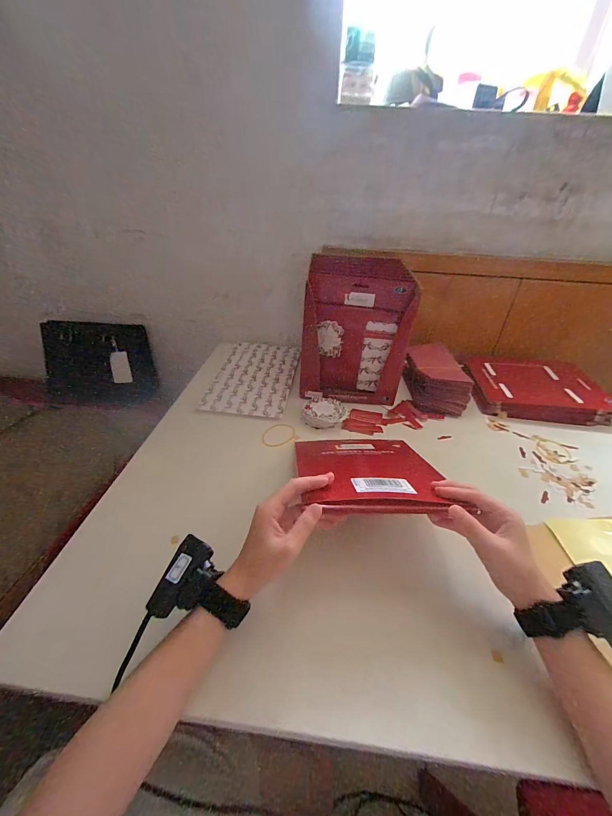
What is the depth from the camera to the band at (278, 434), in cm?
59.3
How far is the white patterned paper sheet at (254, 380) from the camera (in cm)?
75.5
